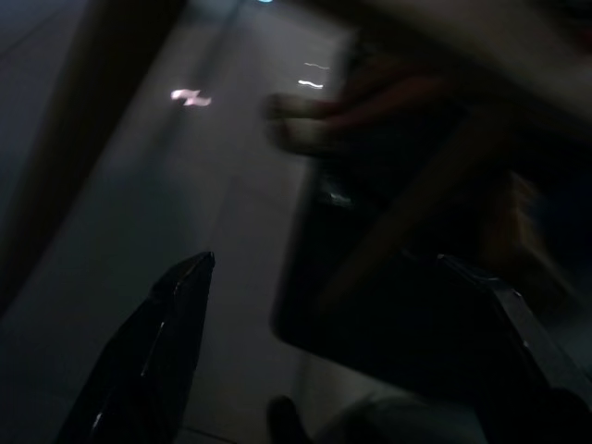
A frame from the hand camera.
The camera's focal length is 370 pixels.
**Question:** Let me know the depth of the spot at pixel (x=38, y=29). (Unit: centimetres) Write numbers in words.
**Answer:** Eighty-six centimetres

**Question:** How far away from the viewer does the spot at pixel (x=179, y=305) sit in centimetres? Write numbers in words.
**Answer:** Eight centimetres

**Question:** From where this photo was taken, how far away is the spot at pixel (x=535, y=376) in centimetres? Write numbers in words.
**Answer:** Seven centimetres

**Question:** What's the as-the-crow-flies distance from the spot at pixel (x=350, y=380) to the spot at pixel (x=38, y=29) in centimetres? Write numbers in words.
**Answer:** One hundred twelve centimetres

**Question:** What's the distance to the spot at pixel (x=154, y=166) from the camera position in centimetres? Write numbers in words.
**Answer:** Eighty-four centimetres

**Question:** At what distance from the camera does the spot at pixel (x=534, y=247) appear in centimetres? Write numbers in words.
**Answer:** Ninety-three centimetres

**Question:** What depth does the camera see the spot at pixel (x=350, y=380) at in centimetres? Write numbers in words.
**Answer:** Eighty-nine centimetres

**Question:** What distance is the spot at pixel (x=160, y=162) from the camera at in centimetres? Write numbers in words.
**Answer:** Eighty-five centimetres

